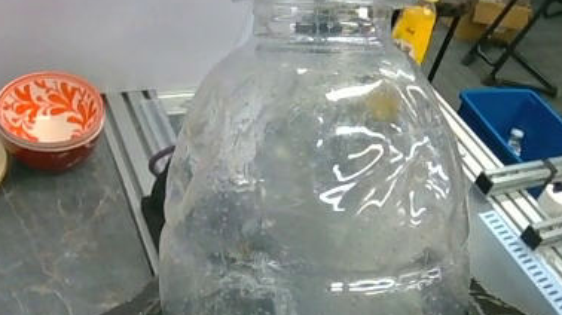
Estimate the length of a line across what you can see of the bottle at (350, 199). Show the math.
Actual size: about 5.0 cm
Edges: (167, 195), (466, 203)
Size in the image = sqrt((466 - 167)^2 + (203 - 195)^2) = 299 px
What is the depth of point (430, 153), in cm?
9.2
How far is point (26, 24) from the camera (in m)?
0.69
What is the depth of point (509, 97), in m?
1.87
